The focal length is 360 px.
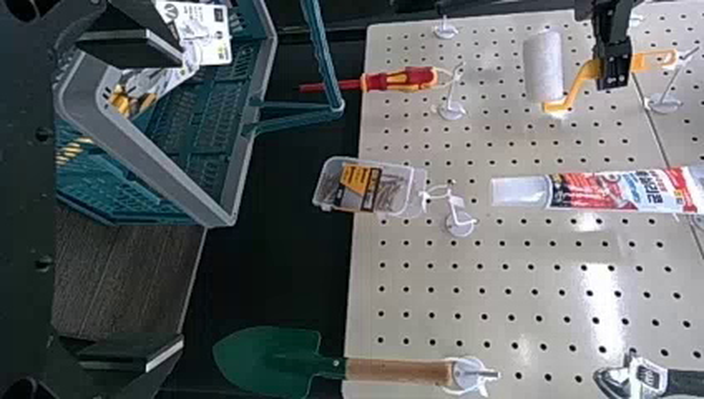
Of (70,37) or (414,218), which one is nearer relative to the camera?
(70,37)

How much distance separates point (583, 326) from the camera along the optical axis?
37.7 cm

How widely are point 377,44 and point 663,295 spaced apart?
1.752 feet

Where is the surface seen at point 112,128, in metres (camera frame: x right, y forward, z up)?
(-0.166, 0.242, 0.047)

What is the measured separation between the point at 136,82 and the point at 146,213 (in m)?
0.141

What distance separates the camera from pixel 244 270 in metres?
0.511

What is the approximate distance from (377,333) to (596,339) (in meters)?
0.228

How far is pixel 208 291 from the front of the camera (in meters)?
0.505

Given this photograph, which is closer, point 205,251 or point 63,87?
point 63,87

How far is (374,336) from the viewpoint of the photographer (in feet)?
1.327

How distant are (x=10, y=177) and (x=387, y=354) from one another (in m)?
0.386

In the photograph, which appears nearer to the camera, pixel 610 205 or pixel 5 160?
pixel 5 160

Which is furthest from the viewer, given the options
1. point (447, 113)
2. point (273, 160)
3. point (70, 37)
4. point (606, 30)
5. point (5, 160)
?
point (273, 160)

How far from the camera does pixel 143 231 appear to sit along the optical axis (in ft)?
1.572

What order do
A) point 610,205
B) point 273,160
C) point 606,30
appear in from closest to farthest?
point 610,205 < point 606,30 < point 273,160

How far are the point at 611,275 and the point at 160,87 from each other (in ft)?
1.811

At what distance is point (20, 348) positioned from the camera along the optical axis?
6.1 cm

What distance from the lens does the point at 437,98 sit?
556mm

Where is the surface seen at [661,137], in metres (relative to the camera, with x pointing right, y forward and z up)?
(0.397, 0.467, 0.079)

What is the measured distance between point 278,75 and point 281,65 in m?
0.026

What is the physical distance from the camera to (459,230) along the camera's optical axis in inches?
17.43

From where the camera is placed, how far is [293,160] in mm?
589

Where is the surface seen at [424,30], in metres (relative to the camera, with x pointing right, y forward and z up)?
(0.116, 0.625, 0.291)
